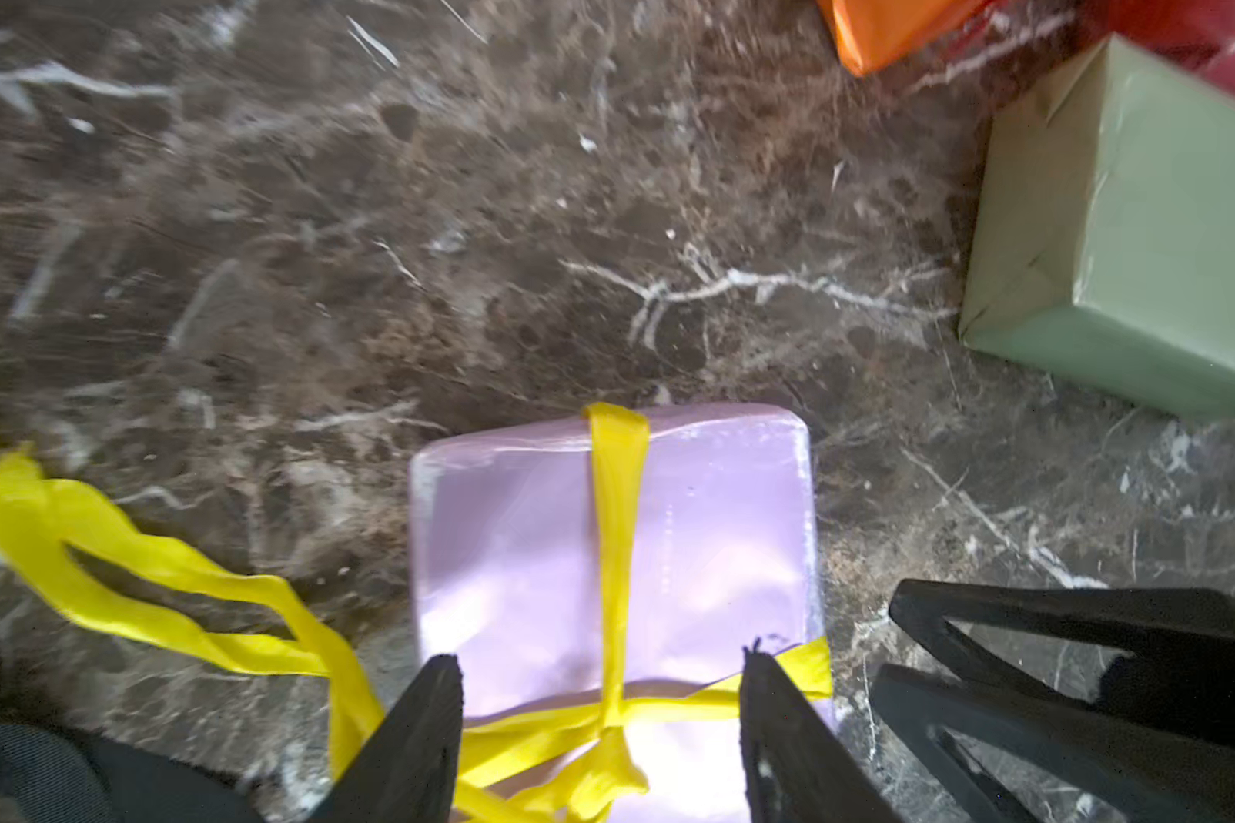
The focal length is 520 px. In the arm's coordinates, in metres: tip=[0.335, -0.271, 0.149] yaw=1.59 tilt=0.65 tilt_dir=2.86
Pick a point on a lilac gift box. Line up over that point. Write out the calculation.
Lilac gift box: at (504, 541)
Where the gripper would land: (554, 606)
Offset right in the image ≈ -0.015 m
Offset up in the image ≈ 0.017 m
Image right, in the arm's axes = (cos(yaw), sin(yaw)) = (cos(1.59), sin(1.59)) = (-0.019, 1.000)
Image up, in the arm's axes = (-sin(yaw), cos(yaw)) = (-1.000, -0.019)
Move = offset right × image right + offset up × image up = -0.015 × (-0.019, 1.000) + 0.017 × (-1.000, -0.019) = (-0.017, -0.015) m
Goal = tip + move = (0.335, -0.271) + (-0.017, -0.015) = (0.318, -0.286) m
Distance to move = √((-0.017)² + (-0.015)²) = 0.023 m
Lined up to begin with (within 0.02 m)? 0.023 ≥ 0.02, so no
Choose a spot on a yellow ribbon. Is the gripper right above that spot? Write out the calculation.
Yellow ribbon: at (37, 516)
Where the gripper would land: (554, 606)
Offset right in the image ≈ -0.181 m
Offset up in the image ≈ 0.022 m
Image right, in the arm's axes = (cos(yaw), sin(yaw)) = (cos(1.59), sin(1.59)) = (-0.019, 1.000)
Image up, in the arm's axes = (-sin(yaw), cos(yaw)) = (-1.000, -0.019)
Move = offset right × image right + offset up × image up = -0.181 × (-0.019, 1.000) + 0.022 × (-1.000, -0.019) = (-0.019, -0.181) m
Goal = tip + move = (0.335, -0.271) + (-0.019, -0.181) = (0.316, -0.452) m
Distance to move = √((-0.019)² + (-0.181)²) = 0.182 m
Lined up (within 0.02 m)? 0.182 ≥ 0.02, so no
